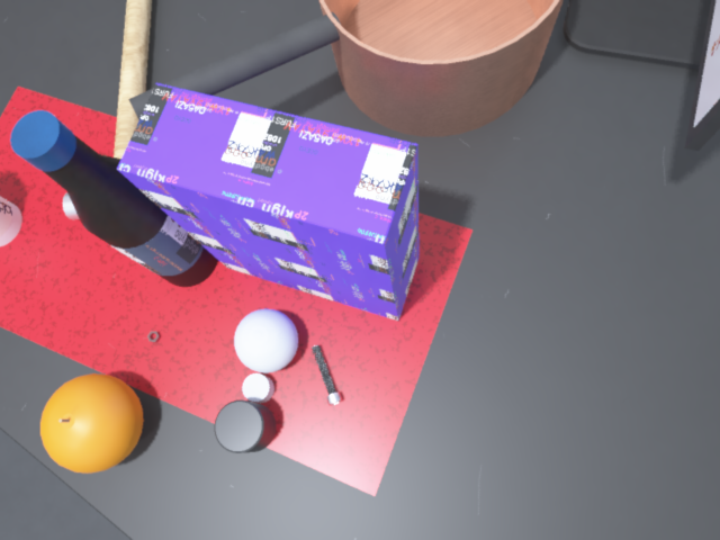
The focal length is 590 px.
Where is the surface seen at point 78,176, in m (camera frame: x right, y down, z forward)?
(-0.170, -0.057, 0.344)

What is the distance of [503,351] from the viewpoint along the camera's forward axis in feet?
1.604

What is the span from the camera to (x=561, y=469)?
1.511 feet

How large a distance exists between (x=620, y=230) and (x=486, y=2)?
253 millimetres

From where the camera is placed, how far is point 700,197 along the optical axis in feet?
1.668

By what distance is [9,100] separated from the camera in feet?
2.002

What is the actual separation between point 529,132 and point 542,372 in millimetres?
213

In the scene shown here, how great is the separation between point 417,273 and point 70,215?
33.1 cm

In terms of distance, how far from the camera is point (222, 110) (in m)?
0.336

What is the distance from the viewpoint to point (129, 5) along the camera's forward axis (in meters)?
0.596

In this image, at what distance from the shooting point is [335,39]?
0.467 m

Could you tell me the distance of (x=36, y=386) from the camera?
51.9cm

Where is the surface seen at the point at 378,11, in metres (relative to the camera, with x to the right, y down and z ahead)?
(0.018, -0.256, 0.587)

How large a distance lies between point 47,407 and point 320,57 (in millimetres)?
403

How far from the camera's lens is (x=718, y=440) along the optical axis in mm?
457

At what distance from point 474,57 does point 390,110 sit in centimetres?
10.3

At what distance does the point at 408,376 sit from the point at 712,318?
0.785ft

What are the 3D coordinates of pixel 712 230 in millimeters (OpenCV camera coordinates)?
(285, -32, 500)
